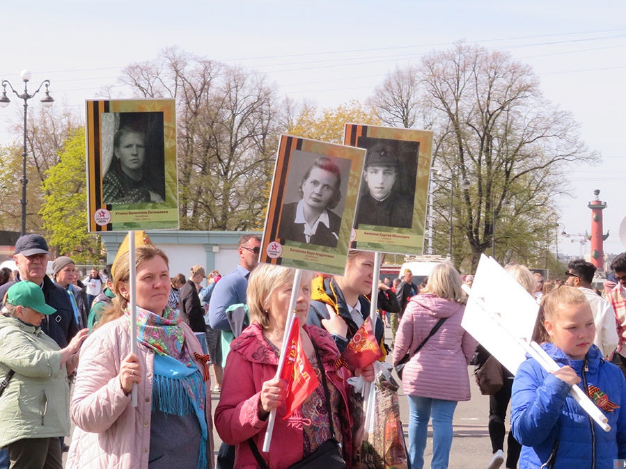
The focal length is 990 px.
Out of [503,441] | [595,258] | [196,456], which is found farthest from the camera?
[595,258]

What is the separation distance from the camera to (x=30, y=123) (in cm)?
6325

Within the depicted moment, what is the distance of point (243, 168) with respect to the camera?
179ft

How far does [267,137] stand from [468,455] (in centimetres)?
4643

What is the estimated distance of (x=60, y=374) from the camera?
19.8ft

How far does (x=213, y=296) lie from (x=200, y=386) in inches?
166

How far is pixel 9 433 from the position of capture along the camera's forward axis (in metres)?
5.74

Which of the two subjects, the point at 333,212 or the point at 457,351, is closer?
the point at 333,212

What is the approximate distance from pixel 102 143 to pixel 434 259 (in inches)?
1348

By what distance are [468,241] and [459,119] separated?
21.6 feet

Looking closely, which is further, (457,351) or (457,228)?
(457,228)

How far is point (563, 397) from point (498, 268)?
62cm

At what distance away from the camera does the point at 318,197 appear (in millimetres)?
4591

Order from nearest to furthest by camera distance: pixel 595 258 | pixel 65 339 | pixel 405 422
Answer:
pixel 65 339
pixel 405 422
pixel 595 258

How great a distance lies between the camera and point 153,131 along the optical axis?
4563 millimetres

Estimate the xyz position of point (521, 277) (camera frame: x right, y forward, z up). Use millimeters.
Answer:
(1693, 8155, -348)

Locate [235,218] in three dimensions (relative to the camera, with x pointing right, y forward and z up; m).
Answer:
(-4.17, 53.44, 0.85)

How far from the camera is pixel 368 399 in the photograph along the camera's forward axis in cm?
469

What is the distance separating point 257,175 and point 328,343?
163 feet

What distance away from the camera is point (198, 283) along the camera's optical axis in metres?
16.2

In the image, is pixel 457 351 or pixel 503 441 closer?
pixel 457 351

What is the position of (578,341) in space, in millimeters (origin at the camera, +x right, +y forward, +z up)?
(1141, 4324, -460)

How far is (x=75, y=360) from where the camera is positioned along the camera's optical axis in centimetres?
632
